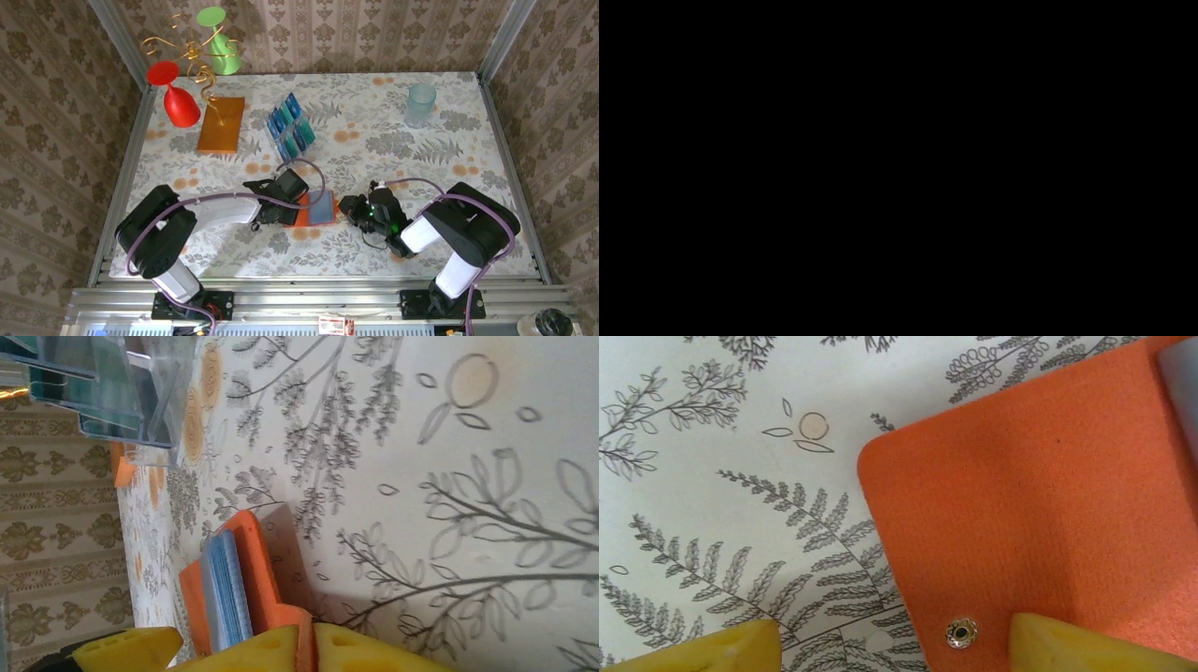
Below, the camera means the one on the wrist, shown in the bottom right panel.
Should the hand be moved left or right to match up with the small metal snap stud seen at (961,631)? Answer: I'd say right.
